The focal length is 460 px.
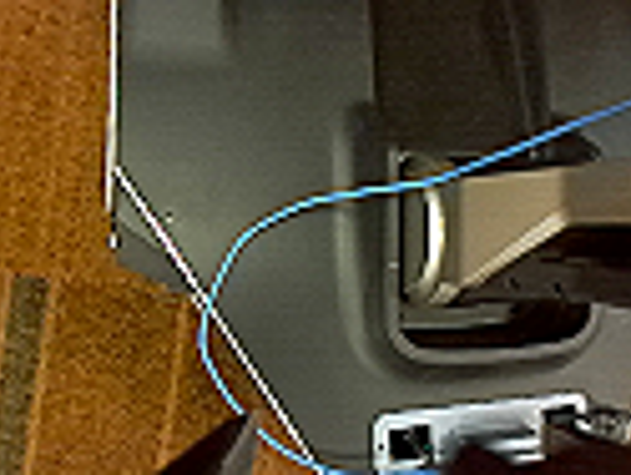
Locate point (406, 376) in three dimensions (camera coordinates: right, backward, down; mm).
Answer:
(80, -401, 122)

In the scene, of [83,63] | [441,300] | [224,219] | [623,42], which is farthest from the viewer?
[83,63]

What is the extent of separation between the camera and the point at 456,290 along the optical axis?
0.339 m

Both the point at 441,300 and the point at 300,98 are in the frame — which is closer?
the point at 441,300

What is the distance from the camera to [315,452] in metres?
0.384

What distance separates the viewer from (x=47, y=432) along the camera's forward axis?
25.54 inches

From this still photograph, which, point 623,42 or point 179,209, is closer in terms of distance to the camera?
point 179,209

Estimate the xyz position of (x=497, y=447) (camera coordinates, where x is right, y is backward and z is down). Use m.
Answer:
(0.164, -0.409, 0.189)

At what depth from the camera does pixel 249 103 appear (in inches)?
15.58

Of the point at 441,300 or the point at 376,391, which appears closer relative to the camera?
the point at 441,300

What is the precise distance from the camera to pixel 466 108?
1.554 ft

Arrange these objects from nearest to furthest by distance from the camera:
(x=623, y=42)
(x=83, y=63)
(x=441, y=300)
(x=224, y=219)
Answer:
1. (x=441, y=300)
2. (x=224, y=219)
3. (x=623, y=42)
4. (x=83, y=63)

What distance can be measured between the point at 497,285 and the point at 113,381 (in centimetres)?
57.4

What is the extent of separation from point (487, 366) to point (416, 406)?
3.08 inches

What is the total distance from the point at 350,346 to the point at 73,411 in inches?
18.98

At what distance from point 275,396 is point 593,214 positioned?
0.885ft

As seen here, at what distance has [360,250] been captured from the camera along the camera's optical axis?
38.8cm

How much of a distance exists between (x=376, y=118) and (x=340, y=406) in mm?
254

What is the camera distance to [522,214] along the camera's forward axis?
0.272m

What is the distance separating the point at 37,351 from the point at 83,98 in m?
0.357

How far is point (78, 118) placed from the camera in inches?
25.30

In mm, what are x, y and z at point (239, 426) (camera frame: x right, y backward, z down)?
(-20, -119, 49)

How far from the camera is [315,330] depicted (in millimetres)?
388
